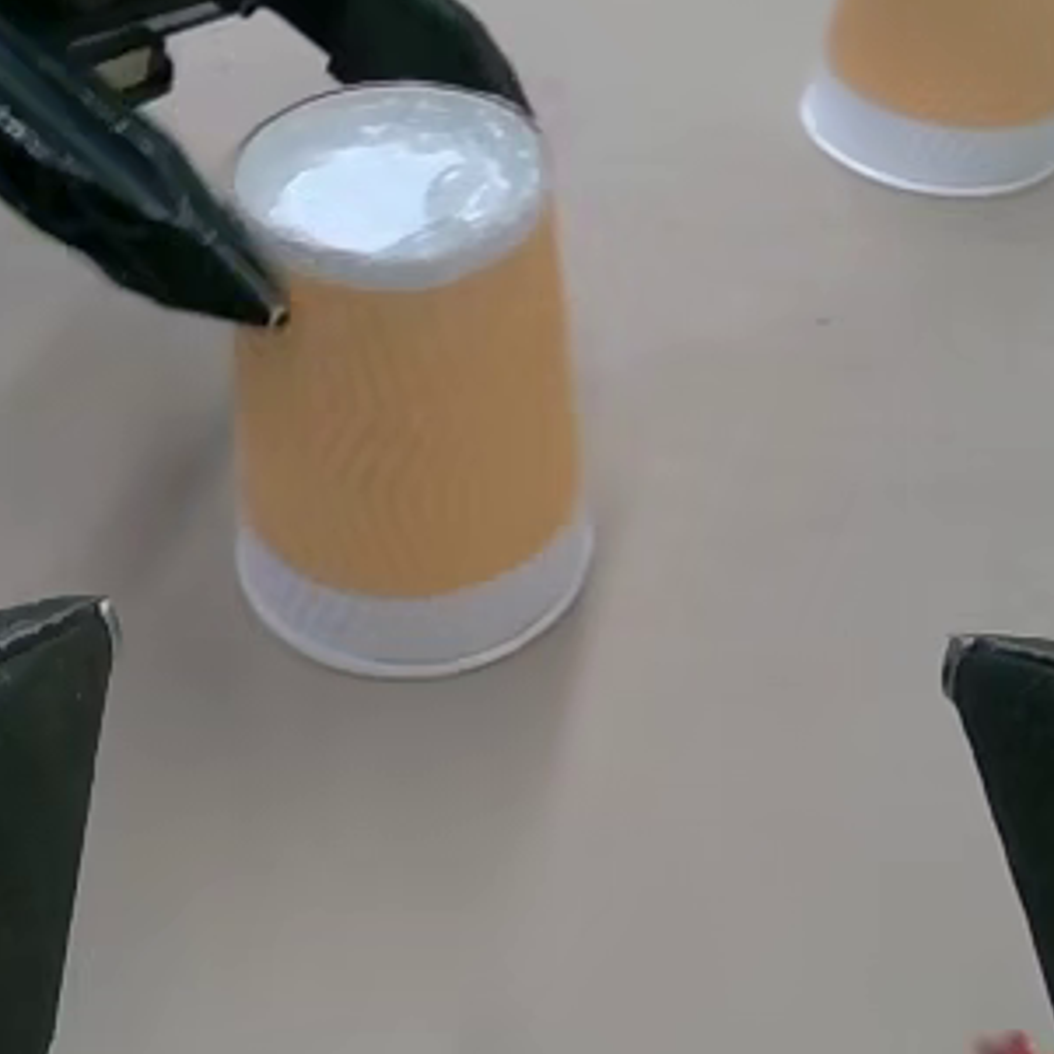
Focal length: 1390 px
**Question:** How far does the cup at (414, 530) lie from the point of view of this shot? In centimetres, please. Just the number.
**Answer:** 25

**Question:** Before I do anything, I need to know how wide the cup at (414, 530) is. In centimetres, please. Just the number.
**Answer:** 6

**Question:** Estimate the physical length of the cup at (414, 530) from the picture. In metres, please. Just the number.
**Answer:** 0.11

